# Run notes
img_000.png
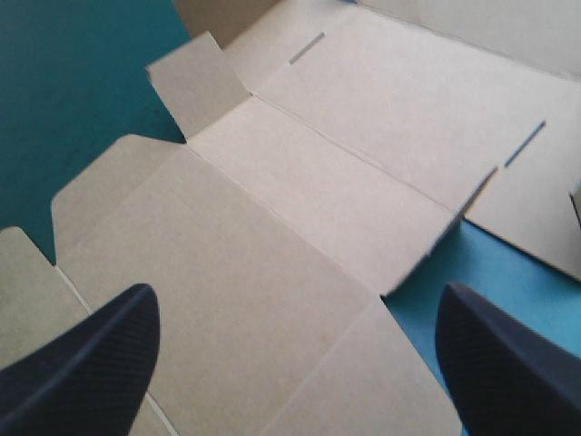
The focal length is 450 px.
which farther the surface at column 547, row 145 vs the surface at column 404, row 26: The surface at column 404, row 26.
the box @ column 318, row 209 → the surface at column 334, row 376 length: 6 inches.
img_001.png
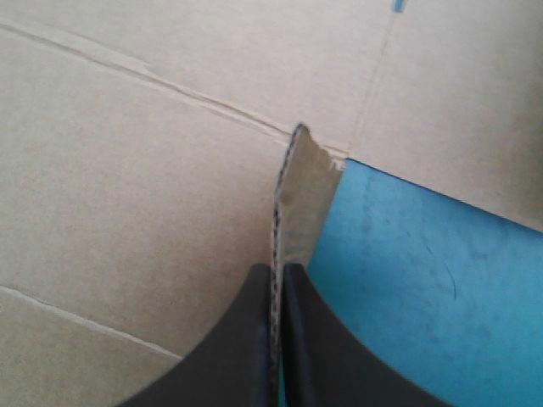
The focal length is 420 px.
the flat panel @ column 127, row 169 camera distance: 7 inches.
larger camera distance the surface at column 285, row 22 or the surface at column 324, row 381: The surface at column 285, row 22.
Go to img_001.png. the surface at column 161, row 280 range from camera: 6 inches.
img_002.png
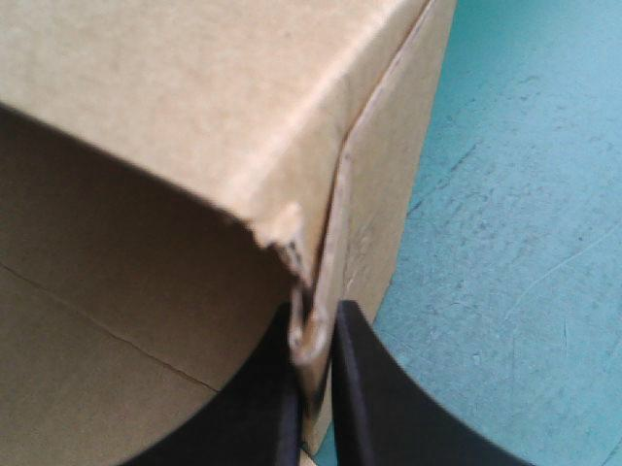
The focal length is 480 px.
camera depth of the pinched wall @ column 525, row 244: 11 inches.
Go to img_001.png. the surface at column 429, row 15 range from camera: 6 inches.
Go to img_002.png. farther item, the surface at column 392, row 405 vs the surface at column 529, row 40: The surface at column 529, row 40.
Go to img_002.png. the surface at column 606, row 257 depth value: 10 inches.
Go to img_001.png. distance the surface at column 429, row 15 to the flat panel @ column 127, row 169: 5 inches.
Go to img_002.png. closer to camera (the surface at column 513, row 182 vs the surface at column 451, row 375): The surface at column 451, row 375.
